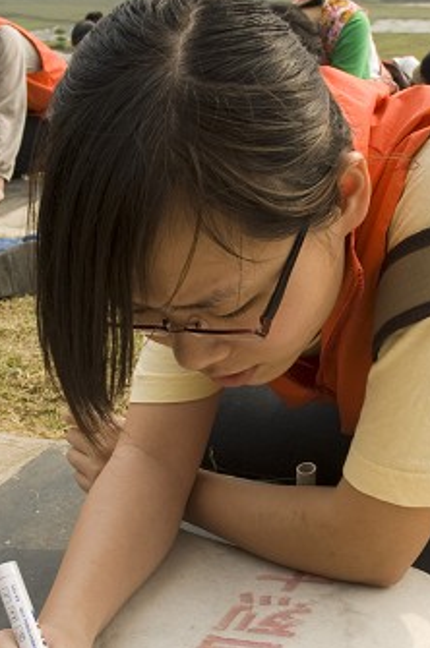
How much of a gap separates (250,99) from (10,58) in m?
4.37

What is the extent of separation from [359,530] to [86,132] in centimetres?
63

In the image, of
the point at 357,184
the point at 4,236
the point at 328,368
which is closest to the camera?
the point at 357,184

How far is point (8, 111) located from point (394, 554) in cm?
423

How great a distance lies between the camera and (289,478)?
1988mm

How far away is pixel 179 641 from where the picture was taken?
1.38 meters

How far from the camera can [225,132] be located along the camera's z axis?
1076mm

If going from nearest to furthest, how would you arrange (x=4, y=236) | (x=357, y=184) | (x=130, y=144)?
(x=130, y=144)
(x=357, y=184)
(x=4, y=236)

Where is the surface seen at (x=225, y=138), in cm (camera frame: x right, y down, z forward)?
(1, -18, 108)

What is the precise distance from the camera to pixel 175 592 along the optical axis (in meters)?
1.49

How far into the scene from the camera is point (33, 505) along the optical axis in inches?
78.6

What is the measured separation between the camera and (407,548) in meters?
1.37

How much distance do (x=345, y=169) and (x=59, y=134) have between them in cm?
34

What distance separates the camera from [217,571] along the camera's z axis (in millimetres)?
1533

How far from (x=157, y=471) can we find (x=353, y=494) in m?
0.34

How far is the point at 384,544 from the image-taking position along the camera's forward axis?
136cm

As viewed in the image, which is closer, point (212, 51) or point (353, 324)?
point (212, 51)

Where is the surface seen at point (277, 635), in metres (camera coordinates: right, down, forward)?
(0.08, 0.41, 1.36)

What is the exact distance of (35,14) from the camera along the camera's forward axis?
6549cm

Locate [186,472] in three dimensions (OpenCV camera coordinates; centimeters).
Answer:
(-4, 23, 160)

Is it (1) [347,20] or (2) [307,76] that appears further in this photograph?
(1) [347,20]

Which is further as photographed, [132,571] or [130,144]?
[132,571]

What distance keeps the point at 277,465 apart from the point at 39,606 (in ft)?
1.82
